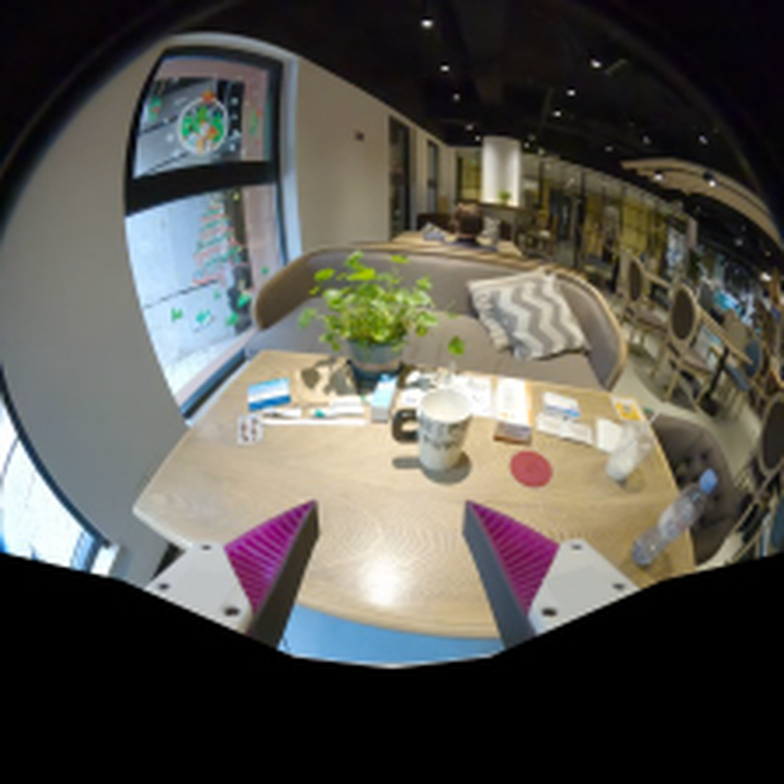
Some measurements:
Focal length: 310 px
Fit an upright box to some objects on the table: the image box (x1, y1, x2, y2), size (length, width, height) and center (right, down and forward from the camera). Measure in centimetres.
1. white mug: [392, 388, 472, 472], [12.8, 9.1, 13.1], [6.7, 6.8, 53.5] cm

